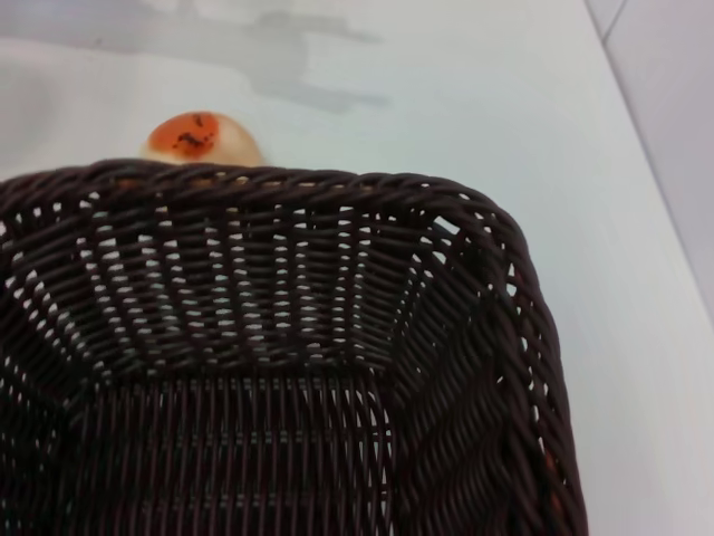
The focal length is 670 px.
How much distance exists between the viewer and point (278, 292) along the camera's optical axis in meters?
0.309

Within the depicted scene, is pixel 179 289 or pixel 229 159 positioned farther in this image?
pixel 229 159

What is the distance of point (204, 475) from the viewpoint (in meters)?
0.314

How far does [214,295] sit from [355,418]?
0.312 feet

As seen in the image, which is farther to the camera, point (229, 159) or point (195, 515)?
point (229, 159)

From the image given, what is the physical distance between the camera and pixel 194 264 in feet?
0.946

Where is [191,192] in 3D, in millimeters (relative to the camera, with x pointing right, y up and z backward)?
(-66, 29, -259)

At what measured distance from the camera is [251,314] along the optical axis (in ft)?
1.044

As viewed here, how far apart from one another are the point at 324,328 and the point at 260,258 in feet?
0.202

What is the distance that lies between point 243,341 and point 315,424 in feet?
0.178

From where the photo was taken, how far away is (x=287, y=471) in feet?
1.048

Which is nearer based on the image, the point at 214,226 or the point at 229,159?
the point at 214,226

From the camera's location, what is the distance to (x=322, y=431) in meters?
0.333

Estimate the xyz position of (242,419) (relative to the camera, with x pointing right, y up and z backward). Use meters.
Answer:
(-0.060, -0.073, -0.332)

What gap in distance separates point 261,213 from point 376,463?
137 mm

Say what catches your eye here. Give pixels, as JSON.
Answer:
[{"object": "pastry", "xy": [202, 139]}]

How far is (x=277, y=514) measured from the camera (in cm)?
30.7

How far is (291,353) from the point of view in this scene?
1.127 feet
